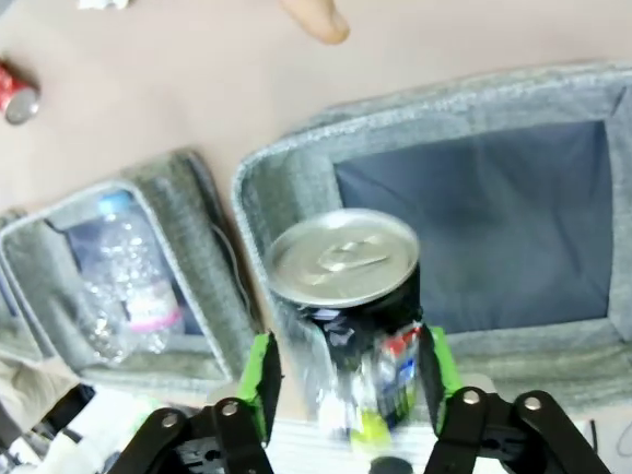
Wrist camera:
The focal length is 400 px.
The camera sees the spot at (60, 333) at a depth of 43.7 cm.
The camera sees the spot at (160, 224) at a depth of 28.0 cm.
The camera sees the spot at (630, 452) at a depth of 115.0 cm.
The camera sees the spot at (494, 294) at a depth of 29.2 cm.
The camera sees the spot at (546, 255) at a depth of 26.6 cm.
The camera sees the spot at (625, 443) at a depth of 114.5 cm.
